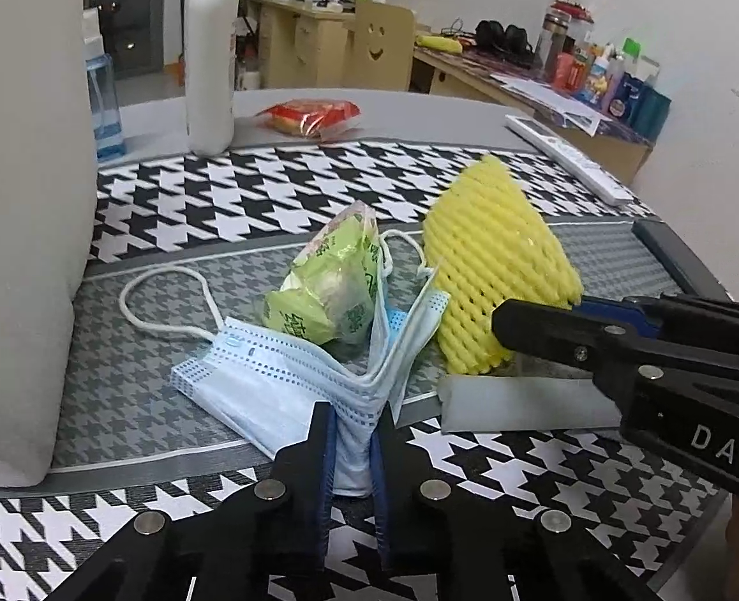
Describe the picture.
Black gripper jaws pinch a light blue face mask on a table with a houndstooth pattern, near a green plastic packet and a yellow foam net, with a cluttered desk behind.
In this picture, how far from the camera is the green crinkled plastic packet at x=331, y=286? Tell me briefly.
The depth is 0.144m.
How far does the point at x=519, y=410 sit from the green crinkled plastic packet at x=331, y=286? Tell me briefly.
My estimate is 0.092m.
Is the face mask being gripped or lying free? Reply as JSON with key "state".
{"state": "gripped"}
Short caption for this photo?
Gripper grasping a face mask
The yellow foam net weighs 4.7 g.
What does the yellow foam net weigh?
4.7 g
